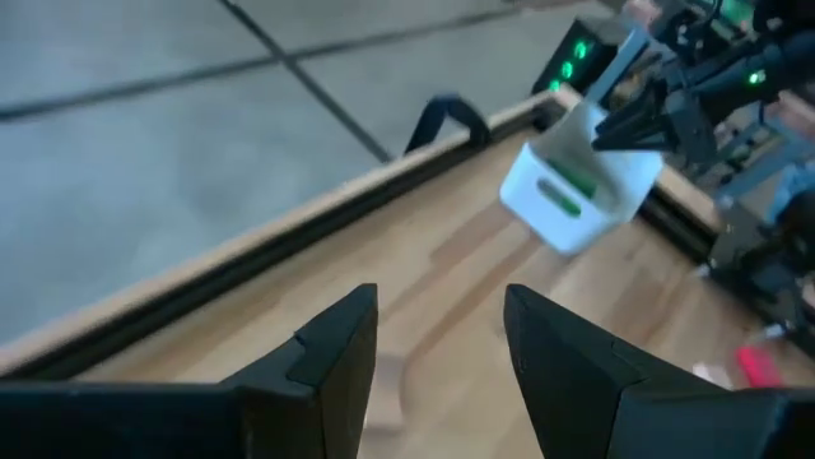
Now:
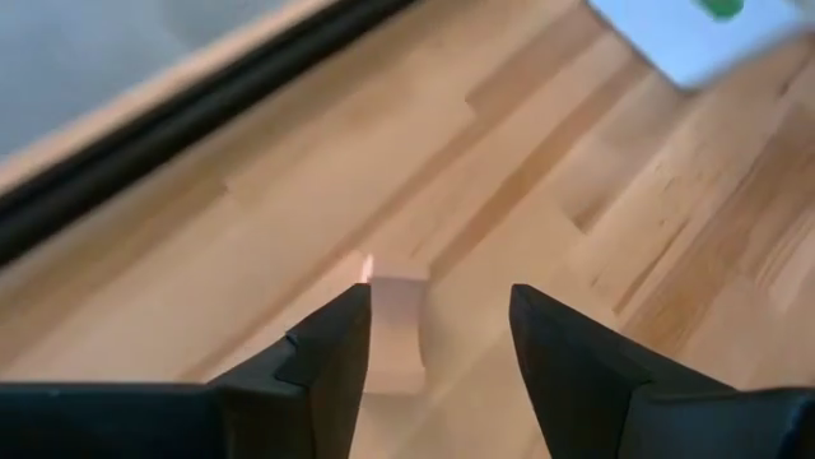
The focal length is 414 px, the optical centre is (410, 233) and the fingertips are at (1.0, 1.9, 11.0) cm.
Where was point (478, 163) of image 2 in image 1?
[435, 295]
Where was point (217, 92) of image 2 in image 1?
[265, 253]
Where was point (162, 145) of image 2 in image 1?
[230, 281]
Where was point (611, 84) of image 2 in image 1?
[519, 251]
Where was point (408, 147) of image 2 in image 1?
[392, 282]
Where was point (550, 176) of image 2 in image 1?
[481, 305]
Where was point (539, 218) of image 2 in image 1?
[475, 332]
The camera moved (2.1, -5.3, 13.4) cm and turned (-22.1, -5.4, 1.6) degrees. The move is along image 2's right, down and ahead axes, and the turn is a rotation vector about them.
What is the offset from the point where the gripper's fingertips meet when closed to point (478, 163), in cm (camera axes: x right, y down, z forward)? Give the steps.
In image 1: (435, 295)
Lens distortion: small
With the camera's turn undone = (435, 295) rotated by (22.1, 5.4, -1.6) degrees = (475, 131)
Parallax in y = 131 − 163 = -32 px
Pixels from centre = 131 − 233 = -102 px
Depth = (focal length × move down − pixels from centre × move ahead) ÷ parallax = (414 × (-5.3) − (-102) × 13.4) ÷ (-32) = (-2194.2 − (-1366.8)) ÷ (-32) = -827.4 ÷ (-32) = 25.9 cm
Right of the camera = (x − centre x) × depth ÷ focal length = (478 − 410) × 25.9 ÷ 414 = 4.3 cm
Down from the camera = (y − centre y) × depth ÷ focal length = (163 − 233) × 25.9 ÷ 414 = -4.4 cm
From the fingertips = (right, down, depth) − fingertips = (4.3, -4.4, 25.9) − (1.0, 1.9, 11.0) = (3.3, -6.3, 14.9) cm
Between the fingers? no
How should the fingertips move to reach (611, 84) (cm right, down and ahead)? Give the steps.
In image 1: (519, 251)
Lens distortion: small
With the camera's turn undone = (519, 251) rotated by (22.1, 5.4, -1.6) degrees = (569, 79)
Parallax in x = 569 − 611 = -42 px
Pixels from centre = 569 − 410 = 159 px
Depth = (focal length × move right − pixels from centre × move ahead) ÷ parallax = (414 × 2.1 − 159 × 13.4) ÷ (-42) = (869.4 − 2130.6) ÷ (-42) = -1261.2 ÷ (-42) = 30.0 cm
Right of the camera ≈ 14.8 cm
Down from the camera ≈ -10.9 cm
From the fingertips = (right, down, depth) − fingertips = (14.8, -10.9, 30.0) − (1.0, 1.9, 11.0) = (13.8, -12.8, 19.0) cm
Between the fingers? no
